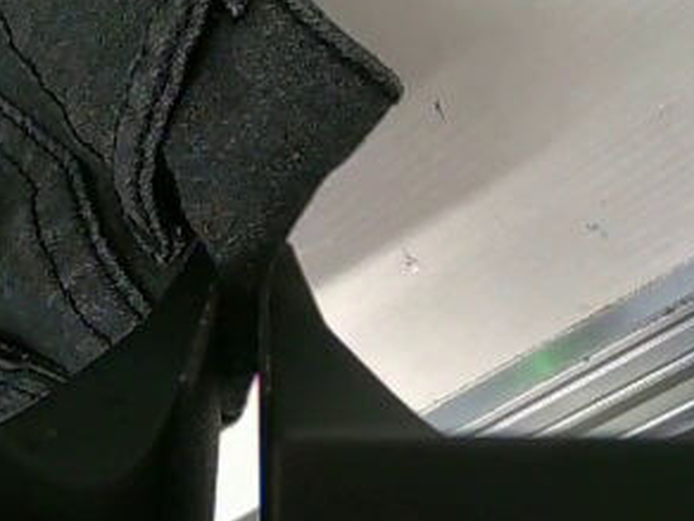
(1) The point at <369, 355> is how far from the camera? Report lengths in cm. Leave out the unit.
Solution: 30.9
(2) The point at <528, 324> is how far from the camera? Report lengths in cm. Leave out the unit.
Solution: 29.8
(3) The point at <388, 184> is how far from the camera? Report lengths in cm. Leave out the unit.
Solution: 27.5
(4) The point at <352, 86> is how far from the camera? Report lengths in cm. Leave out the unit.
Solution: 13.1
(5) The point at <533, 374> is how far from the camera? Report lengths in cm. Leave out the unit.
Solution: 30.9
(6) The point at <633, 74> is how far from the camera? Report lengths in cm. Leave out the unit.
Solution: 25.3
